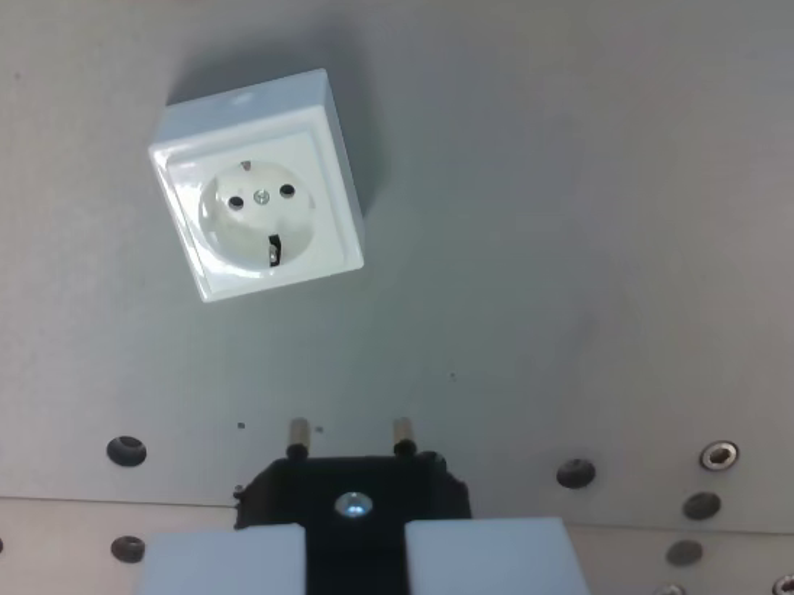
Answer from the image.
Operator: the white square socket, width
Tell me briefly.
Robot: The real-world width of the white square socket is close to 2.4 inches.
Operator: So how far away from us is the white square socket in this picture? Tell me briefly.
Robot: The depth of the white square socket is 11.8 inches.
